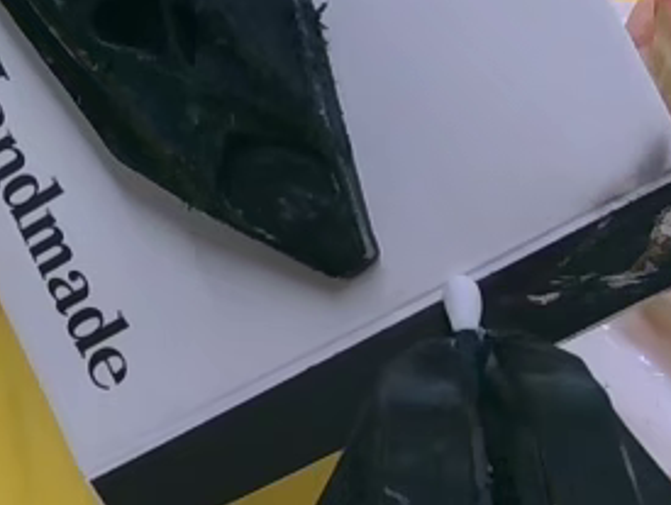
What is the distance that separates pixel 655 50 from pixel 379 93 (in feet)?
0.233

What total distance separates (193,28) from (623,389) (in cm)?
10.5

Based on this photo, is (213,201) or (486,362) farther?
(213,201)

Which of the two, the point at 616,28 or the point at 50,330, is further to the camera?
the point at 50,330

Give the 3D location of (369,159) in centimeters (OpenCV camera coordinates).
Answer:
(0.4, -1.0, 10.9)

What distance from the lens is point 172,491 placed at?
119 millimetres

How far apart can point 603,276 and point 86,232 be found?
0.063 metres

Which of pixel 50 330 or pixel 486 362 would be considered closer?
pixel 486 362

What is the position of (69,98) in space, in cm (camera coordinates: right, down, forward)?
(-3.3, -1.9, 12.1)

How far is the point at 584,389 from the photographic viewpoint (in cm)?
7.9

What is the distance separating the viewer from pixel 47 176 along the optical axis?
0.403ft

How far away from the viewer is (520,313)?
105mm

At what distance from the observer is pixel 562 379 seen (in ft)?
0.264

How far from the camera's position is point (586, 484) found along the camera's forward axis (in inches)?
2.71

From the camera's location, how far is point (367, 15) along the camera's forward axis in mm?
109

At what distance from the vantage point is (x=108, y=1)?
0.107 meters

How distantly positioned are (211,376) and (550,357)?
0.046m

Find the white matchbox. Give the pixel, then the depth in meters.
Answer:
[394, 103], 0.108 meters
